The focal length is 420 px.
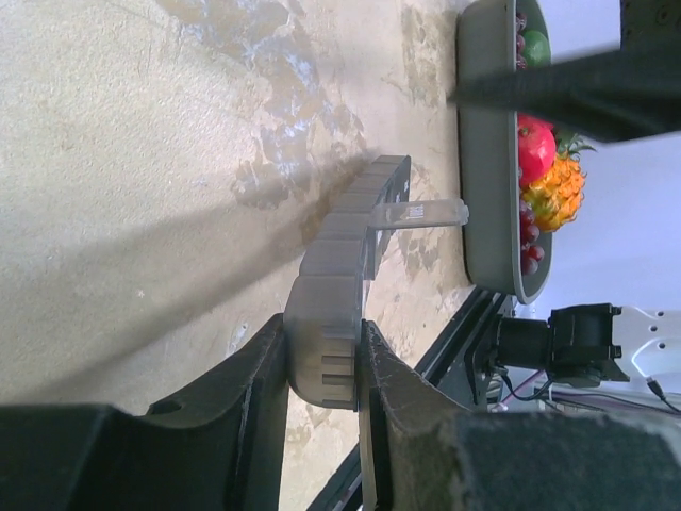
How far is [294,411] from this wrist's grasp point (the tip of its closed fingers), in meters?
0.10

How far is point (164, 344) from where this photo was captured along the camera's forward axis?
161 millimetres

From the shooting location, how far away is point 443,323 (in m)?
0.42

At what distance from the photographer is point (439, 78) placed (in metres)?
0.40

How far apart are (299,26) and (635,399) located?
2.617 ft

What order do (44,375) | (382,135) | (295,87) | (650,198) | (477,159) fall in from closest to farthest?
(44,375) → (295,87) → (382,135) → (477,159) → (650,198)

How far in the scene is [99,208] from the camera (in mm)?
140

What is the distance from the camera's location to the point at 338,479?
266 mm

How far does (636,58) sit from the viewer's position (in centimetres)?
12.0

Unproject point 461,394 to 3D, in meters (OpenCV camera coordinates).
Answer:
(0.125, 0.149, 0.453)

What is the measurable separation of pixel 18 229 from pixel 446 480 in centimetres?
13.9

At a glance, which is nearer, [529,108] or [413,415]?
[413,415]

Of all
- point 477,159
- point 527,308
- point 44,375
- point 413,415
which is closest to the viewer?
point 413,415

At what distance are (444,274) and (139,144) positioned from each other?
0.32 metres

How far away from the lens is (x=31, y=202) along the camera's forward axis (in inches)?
4.88

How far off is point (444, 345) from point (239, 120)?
314 mm

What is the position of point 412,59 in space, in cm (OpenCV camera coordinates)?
(5.5, -16.8, 34.8)

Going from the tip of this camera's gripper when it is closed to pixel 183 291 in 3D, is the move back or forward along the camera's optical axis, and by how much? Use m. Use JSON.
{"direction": "forward", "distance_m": 0.020}

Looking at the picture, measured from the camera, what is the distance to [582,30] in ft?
2.04

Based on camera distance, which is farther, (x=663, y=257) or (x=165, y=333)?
(x=663, y=257)

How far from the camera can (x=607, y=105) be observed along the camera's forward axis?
0.477 ft

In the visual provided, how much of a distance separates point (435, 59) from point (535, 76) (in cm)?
28.8

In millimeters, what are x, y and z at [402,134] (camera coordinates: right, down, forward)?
(45, -100, 334)

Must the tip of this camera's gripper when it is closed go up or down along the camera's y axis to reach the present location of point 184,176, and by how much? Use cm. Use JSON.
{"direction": "up", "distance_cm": 5.8}

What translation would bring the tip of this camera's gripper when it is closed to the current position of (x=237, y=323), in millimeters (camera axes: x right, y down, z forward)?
(-43, 5, 44)

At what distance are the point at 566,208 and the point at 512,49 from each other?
225mm

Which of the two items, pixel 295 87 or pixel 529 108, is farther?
pixel 295 87
